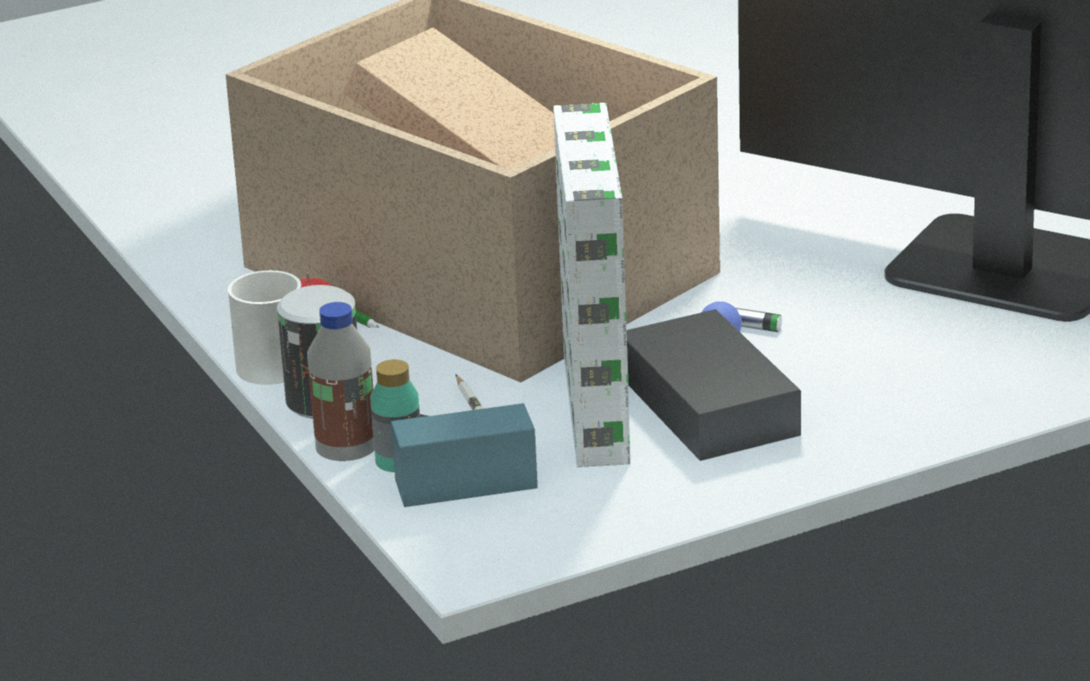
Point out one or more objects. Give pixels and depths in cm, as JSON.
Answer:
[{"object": "block", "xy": [464, 454], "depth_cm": 280.4}]

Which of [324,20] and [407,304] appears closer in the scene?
[407,304]

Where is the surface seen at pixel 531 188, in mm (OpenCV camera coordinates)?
(-12, -144, 2939)

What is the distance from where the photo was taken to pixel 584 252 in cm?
276.4

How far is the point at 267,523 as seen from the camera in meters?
4.103

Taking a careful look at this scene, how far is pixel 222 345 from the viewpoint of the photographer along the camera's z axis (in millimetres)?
3109

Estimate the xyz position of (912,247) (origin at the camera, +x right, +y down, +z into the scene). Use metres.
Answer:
(0.380, -0.097, 3.217)

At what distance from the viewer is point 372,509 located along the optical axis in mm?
2817

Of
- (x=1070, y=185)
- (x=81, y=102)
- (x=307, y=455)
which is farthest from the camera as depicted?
(x=81, y=102)

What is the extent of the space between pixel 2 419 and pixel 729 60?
4.204ft

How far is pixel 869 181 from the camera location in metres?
3.383

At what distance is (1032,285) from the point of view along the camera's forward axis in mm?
3130

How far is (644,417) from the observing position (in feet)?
9.663

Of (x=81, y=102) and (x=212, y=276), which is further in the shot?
(x=81, y=102)

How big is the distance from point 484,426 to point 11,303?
2033 mm

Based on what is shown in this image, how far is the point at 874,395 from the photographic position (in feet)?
9.728

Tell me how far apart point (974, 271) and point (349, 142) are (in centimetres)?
65.0

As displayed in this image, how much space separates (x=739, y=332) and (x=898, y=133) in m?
0.330
